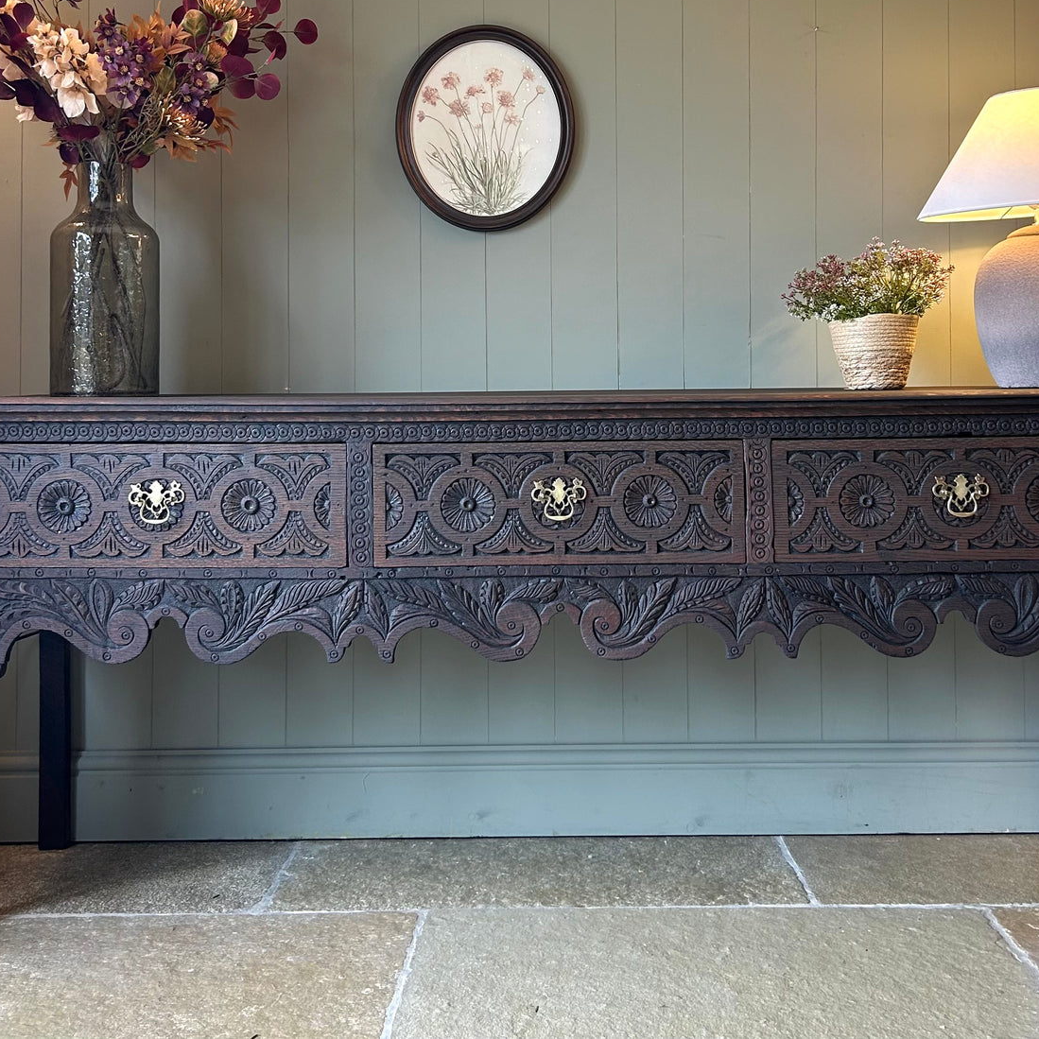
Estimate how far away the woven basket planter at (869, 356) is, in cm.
186.9
